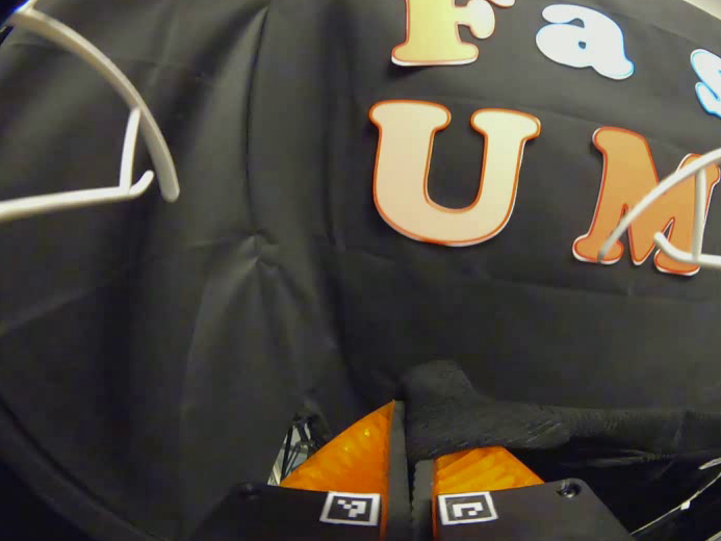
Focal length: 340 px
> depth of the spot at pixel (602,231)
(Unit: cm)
About 54.1 centimeters.
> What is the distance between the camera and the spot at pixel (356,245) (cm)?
About 77.0 centimeters.
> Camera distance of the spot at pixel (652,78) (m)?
About 0.401 meters.
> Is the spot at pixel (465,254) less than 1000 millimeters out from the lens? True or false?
True.
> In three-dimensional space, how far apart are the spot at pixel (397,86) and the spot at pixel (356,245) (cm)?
About 41.5 centimeters.
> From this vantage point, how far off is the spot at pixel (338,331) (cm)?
About 87.7 centimeters.
